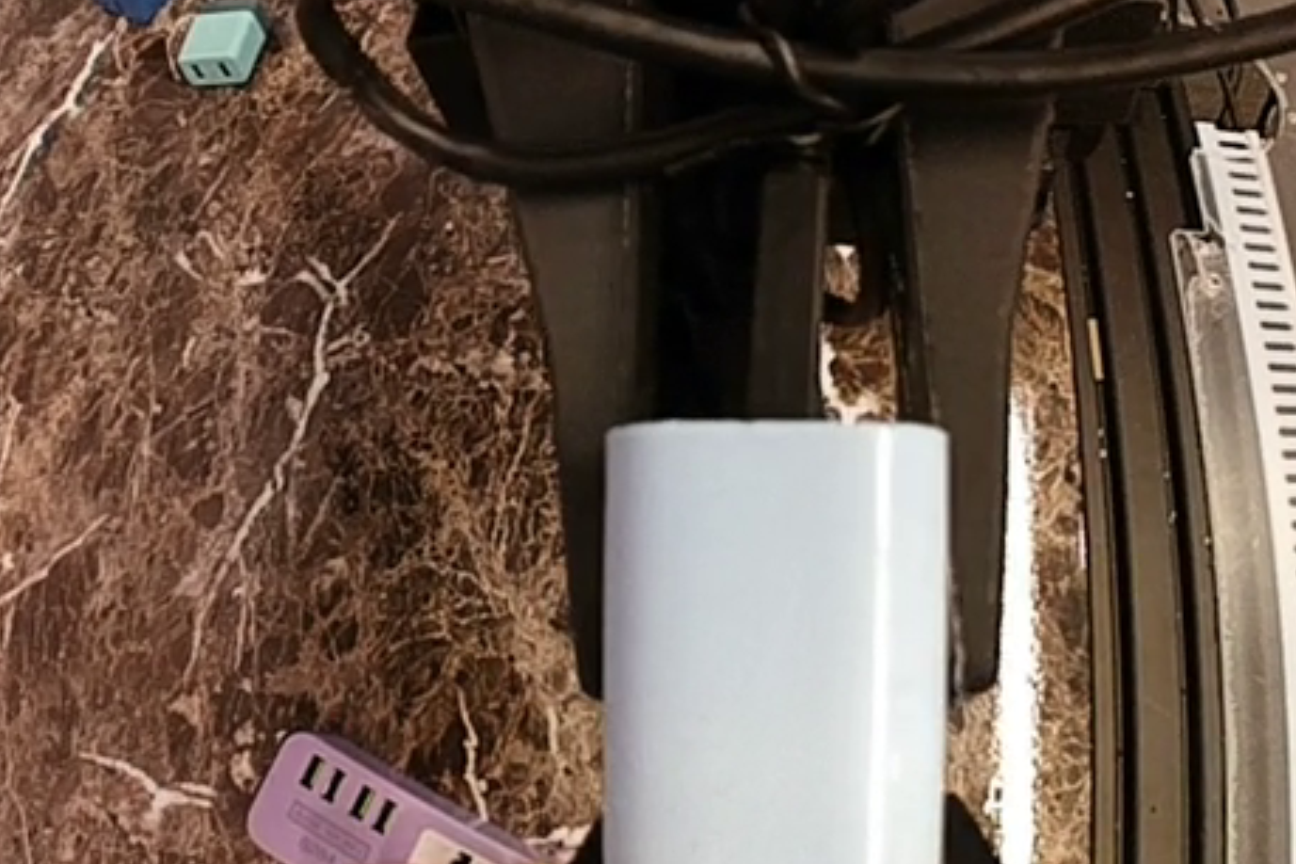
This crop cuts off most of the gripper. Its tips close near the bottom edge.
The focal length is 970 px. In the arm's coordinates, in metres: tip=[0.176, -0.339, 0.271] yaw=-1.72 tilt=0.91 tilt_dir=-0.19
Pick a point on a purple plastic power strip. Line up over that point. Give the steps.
Purple plastic power strip: at (334, 814)
Where the gripper would land: (782, 845)
Gap right in the picture ≈ -0.144 m
Gap up in the picture ≈ -0.009 m (as if seen from straight overhead; perspective puts the point's pixel above the landing spot)
Picture right, in the arm's axes = (cos(yaw), sin(yaw)) = (cos(-1.72), sin(-1.72)) = (-0.149, -0.989)
Picture up, in the arm's axes = (-sin(yaw), cos(yaw)) = (0.989, -0.149)
Move = gap right × picture right + gap up × picture up = -0.144 × (-0.149, -0.989) + (-0.009) × (0.989, -0.149) = (0.013, 0.144) m
Target = tip + move = (0.176, -0.339) + (0.013, 0.144) = (0.189, -0.195) m
Length of the move = √(0.013² + 0.144²) = 0.145 m
Already lined up (within 0.02 m)? 0.145 ≥ 0.02, so no
